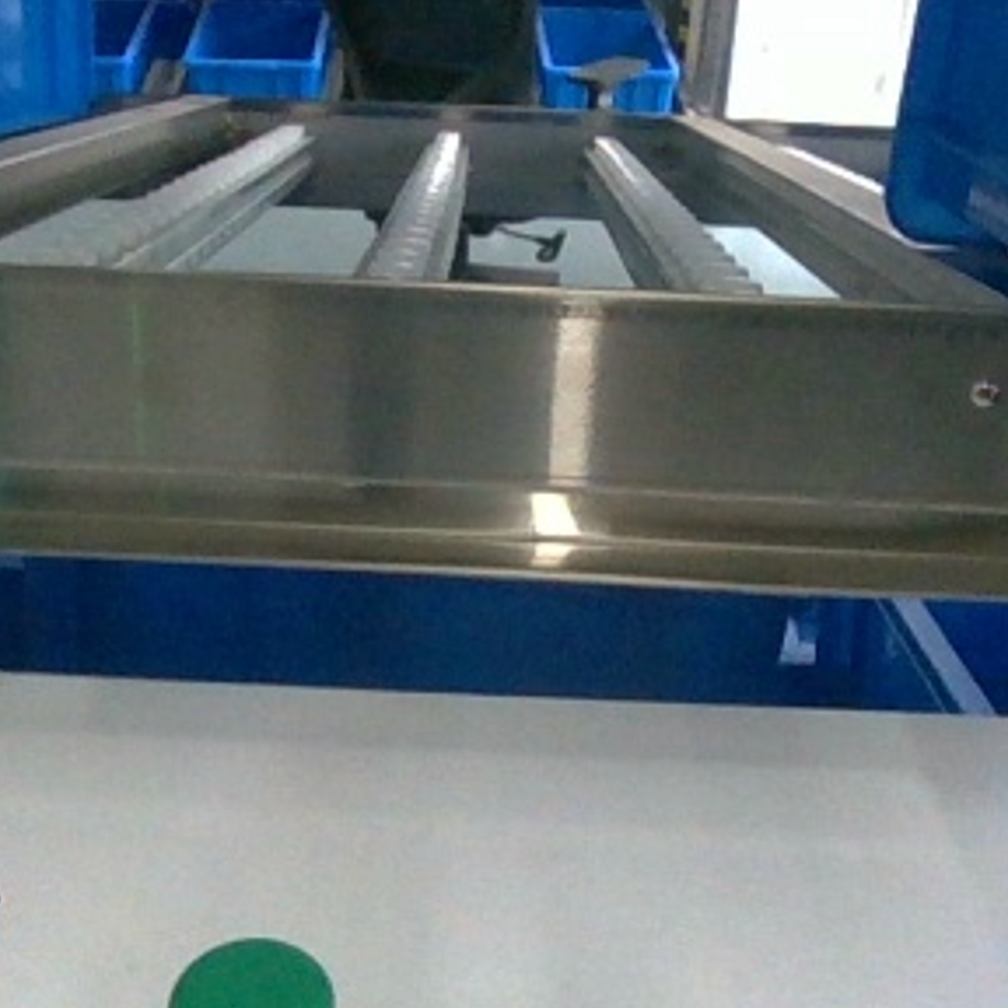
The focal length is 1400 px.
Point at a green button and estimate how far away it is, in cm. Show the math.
Position in the image: (253, 1002)
Edges: (169, 1006), (334, 1006)
Size in the image = 334 - 169 = 165 px
True size ≈ 3.7 cm
Distance = focal length · true size / size in the image = 1400 · 3.7 / 165 = 31.4 cm
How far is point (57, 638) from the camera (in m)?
0.839
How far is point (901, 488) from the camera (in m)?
0.462
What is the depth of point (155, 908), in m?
0.446
